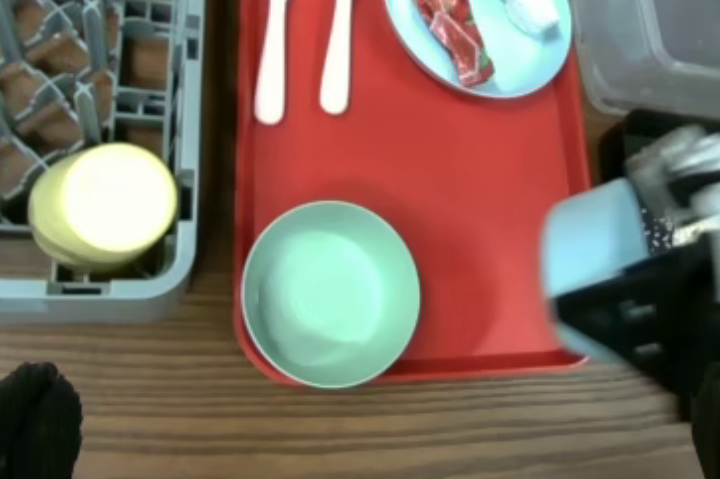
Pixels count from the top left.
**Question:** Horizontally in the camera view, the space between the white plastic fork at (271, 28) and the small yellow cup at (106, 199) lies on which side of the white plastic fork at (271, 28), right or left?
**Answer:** left

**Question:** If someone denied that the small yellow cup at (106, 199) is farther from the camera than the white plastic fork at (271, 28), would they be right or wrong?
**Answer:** right

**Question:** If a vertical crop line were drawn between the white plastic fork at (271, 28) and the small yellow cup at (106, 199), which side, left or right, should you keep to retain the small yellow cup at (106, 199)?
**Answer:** left

